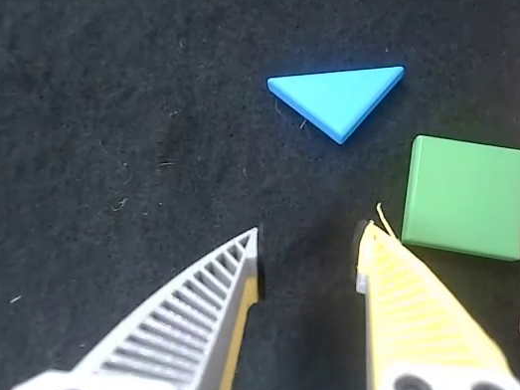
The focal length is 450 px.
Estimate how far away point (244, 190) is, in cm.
15.8
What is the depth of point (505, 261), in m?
0.145
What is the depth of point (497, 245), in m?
0.138
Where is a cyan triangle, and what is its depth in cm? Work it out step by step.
Pixel: (338, 97)
Edge pixels: (335, 72), (341, 143)
Apparent size = sqrt((341 - 335)**2 + (143 - 72)**2) = 71 px
Physical size ~ 2.6 cm
Distance = focal length * physical size / apparent size = 450 * 2.6 / 71 = 16.5 cm
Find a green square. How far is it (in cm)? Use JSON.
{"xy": [468, 198], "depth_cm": 14.1}
